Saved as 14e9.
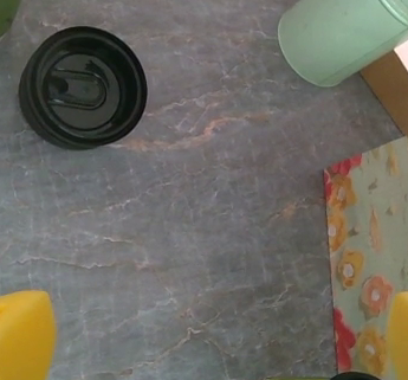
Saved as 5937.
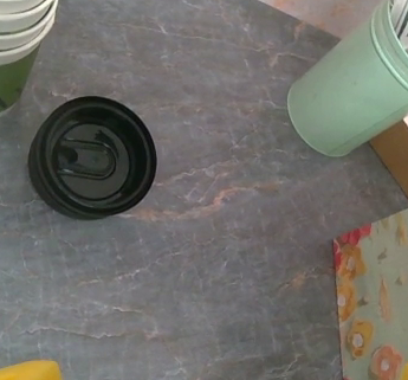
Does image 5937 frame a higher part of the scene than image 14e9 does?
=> Yes
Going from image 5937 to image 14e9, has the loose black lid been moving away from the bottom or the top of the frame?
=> The bottom
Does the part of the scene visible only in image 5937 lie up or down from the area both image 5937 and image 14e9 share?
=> Up
